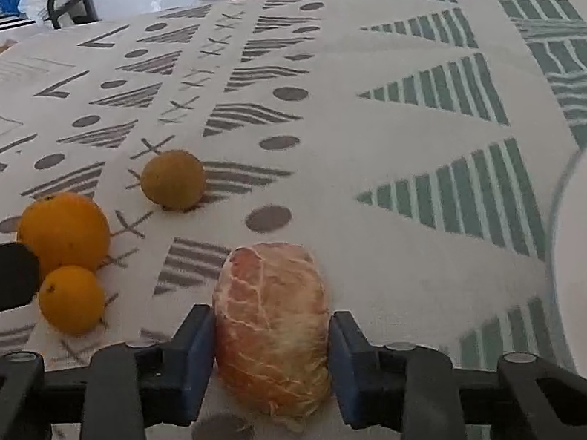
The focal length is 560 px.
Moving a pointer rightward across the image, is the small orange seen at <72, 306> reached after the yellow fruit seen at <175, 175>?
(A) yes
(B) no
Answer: B
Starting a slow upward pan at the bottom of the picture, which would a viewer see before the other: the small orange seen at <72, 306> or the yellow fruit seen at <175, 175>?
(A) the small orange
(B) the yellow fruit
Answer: A
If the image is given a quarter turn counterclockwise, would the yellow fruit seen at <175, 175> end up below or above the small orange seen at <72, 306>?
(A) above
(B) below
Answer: A
